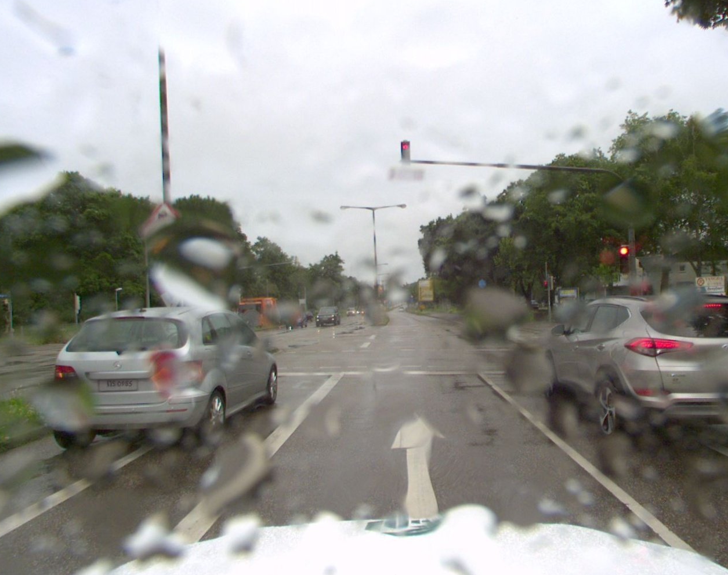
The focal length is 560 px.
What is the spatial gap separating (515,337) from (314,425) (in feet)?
60.8

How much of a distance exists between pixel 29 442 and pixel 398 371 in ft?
26.2

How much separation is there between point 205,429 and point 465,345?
16.0m

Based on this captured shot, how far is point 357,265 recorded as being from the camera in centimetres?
4765

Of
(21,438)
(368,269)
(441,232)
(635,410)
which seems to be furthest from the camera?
(441,232)

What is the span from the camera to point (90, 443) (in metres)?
6.06

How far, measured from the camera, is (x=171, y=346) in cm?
621

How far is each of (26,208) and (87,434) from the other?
62.1m

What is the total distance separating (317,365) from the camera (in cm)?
1547

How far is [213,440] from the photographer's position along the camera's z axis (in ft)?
20.5

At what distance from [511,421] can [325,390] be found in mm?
4093

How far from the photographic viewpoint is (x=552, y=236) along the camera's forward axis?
4883 cm

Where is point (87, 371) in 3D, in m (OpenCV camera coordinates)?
(-2.92, 0.90, 6.24)

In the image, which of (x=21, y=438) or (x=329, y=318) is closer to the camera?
(x=21, y=438)

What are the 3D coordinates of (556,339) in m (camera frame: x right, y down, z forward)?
(3.00, 0.80, 8.48)

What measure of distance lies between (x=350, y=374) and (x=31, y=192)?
58.9m

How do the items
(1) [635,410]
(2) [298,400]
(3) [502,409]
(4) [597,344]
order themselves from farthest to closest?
(2) [298,400], (3) [502,409], (4) [597,344], (1) [635,410]

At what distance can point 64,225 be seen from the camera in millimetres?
58854

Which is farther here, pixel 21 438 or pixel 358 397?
pixel 358 397

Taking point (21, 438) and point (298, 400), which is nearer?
point (21, 438)

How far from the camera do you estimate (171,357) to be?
621 centimetres

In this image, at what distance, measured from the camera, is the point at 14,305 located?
160 feet

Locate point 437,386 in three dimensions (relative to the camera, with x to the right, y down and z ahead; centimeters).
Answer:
(149, 192, 1079)
